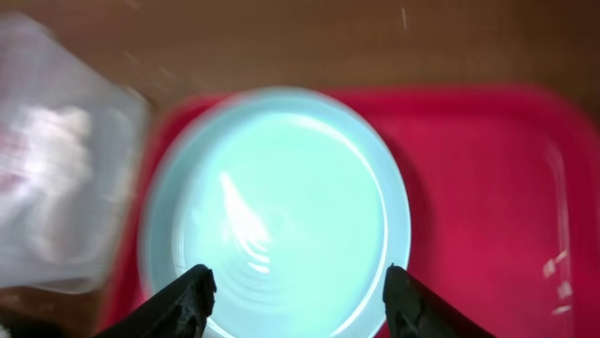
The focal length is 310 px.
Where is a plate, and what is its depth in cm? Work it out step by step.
Pixel: (276, 207)
Endpoints: (144, 213), (408, 213)
Size in pixels = 408 − 144 = 264 px
Physical size ≈ 19.7 cm
Distance = focal length × physical size ÷ size in pixels = 310 × 19.7 ÷ 264 = 23.1 cm
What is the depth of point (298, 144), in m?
0.24
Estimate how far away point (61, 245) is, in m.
0.29
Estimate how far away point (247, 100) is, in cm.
24.4
